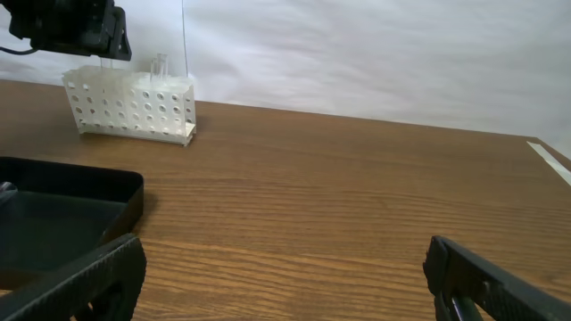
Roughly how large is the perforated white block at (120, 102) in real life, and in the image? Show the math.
Physical size ≈ 18.9 cm
Edge pixels: (68, 97), (194, 111)
Apparent size = sqrt((194 - 68)^2 + (111 - 97)^2) = 127 px
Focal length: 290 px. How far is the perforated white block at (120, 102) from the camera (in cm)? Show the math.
Distance from the camera = focal length * physical size / apparent size = 290 * 18.9 / 127 = 43.2 cm
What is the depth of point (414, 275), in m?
0.308
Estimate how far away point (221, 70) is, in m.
0.596
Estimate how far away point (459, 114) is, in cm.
64.0
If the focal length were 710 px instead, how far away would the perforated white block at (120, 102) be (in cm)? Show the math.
Distance from the camera = focal length * physical size / apparent size = 710 * 18.9 / 127 = 105.7 cm
